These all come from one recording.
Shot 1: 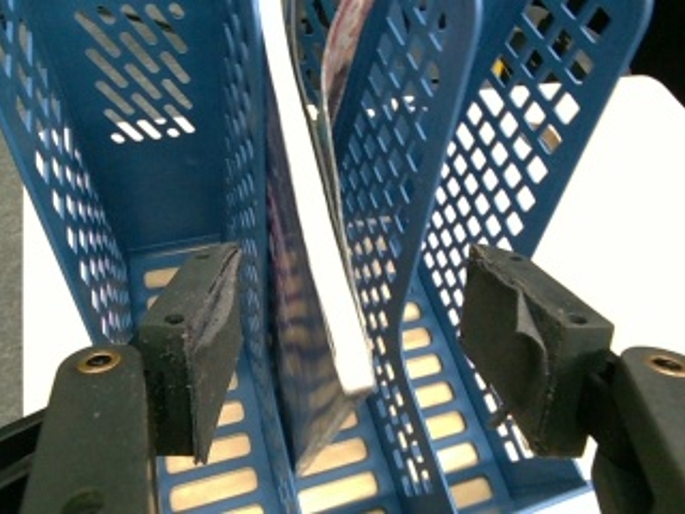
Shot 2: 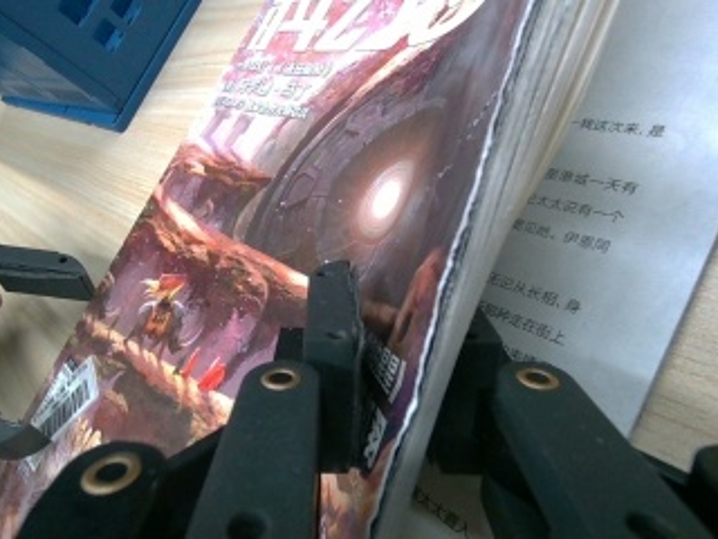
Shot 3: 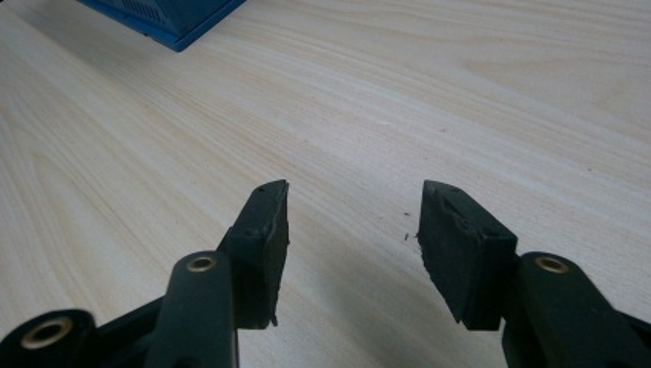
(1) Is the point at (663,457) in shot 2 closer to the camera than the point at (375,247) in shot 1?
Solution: yes
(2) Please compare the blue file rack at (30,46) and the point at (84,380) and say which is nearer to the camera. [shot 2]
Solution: the point at (84,380)
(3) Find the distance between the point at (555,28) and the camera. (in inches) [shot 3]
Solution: about 6.6 inches
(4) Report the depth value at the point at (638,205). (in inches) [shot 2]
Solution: about 4.2 inches
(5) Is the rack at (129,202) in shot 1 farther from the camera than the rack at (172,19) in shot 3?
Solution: yes
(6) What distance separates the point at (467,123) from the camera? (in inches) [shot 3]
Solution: about 5.8 inches
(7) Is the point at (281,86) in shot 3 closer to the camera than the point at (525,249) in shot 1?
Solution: yes
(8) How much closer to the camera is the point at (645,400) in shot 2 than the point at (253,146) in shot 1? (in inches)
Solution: 3.8 inches
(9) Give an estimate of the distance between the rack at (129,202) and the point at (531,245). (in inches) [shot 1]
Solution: about 10.8 inches
